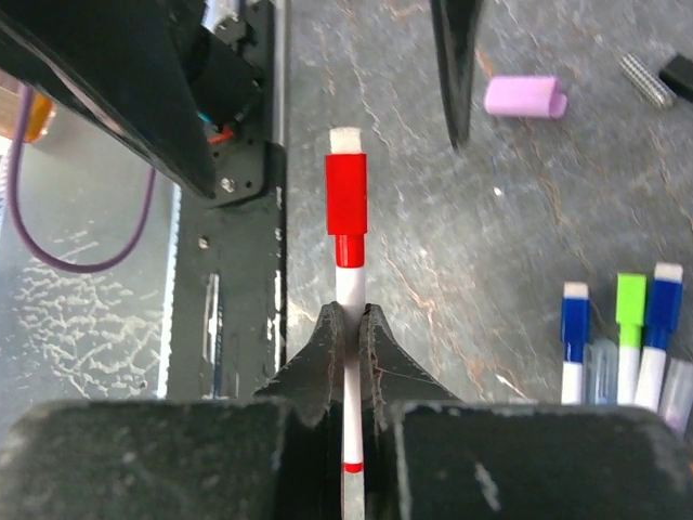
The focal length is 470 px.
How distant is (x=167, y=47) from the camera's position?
14.1 centimetres

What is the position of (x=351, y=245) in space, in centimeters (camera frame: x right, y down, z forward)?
(0.2, -0.4, 13.7)

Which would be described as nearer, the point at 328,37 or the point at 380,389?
the point at 380,389

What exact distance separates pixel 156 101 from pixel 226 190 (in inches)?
10.40

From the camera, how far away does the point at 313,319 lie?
1.084 ft

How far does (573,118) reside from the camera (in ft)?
0.876

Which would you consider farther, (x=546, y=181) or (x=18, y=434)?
(x=546, y=181)

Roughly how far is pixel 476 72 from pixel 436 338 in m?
0.177

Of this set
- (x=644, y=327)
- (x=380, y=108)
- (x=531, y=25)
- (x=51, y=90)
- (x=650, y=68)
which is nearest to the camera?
(x=51, y=90)

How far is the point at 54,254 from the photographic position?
0.529 meters

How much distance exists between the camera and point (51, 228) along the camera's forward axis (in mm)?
547

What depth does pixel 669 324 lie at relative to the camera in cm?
21.0

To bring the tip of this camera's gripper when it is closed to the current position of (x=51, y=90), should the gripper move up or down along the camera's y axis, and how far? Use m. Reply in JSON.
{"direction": "up", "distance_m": 0.059}

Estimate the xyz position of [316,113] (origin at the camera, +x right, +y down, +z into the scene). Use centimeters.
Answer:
(-2.3, -11.7, 37.6)

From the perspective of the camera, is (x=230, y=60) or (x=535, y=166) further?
(x=230, y=60)

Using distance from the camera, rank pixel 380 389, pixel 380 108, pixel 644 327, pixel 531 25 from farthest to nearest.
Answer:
pixel 380 108
pixel 531 25
pixel 644 327
pixel 380 389

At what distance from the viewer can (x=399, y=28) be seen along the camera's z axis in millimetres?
352

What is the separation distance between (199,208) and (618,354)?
33.8cm

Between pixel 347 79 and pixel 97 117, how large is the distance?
0.276m

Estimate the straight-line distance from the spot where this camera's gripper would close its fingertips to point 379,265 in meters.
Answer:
0.164

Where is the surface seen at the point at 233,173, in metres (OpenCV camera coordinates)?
(-0.094, -0.072, 0.394)

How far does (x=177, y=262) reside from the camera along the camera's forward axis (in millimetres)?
415

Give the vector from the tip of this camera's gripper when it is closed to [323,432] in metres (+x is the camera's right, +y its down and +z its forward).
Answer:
(-0.005, 0.000, -0.103)

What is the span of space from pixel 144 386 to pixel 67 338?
13.7 centimetres

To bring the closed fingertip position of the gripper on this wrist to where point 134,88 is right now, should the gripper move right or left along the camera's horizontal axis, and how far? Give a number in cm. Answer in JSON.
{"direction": "left", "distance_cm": 5.8}

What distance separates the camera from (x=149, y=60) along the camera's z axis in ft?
0.433

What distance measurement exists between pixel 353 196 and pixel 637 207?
184mm
